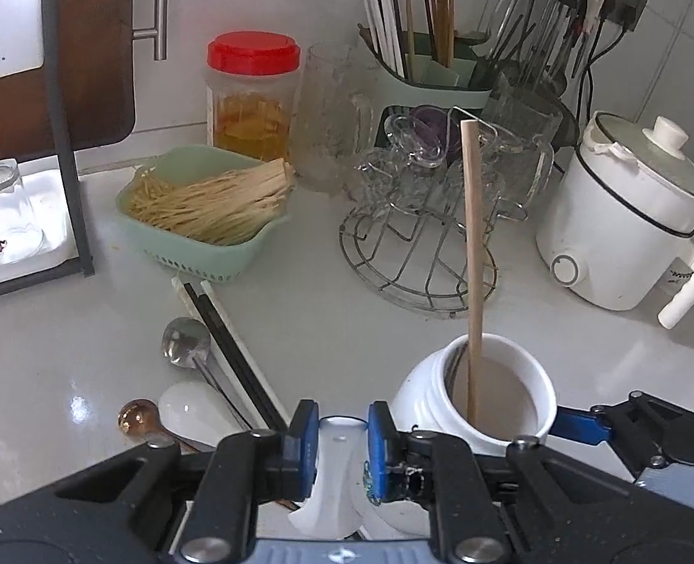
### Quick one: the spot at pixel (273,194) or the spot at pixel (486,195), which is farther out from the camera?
spot at pixel (486,195)

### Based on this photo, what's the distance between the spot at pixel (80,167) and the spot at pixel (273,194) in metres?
0.277

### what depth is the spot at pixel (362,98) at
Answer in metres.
0.448

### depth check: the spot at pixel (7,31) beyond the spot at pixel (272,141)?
No.

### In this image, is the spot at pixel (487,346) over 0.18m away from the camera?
Yes.

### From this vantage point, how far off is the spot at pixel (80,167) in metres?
0.471

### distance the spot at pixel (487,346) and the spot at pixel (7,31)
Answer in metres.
0.366

